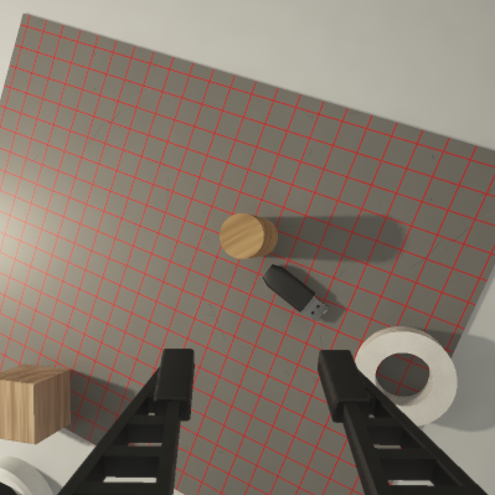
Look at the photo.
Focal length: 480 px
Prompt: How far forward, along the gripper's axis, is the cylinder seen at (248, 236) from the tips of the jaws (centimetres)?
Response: 15.3 centimetres

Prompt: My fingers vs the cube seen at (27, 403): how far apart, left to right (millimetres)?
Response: left: 143 millimetres

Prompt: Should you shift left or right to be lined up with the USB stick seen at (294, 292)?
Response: right

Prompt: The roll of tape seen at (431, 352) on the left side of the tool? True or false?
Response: false

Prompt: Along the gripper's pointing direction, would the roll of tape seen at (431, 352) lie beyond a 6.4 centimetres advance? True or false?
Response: true

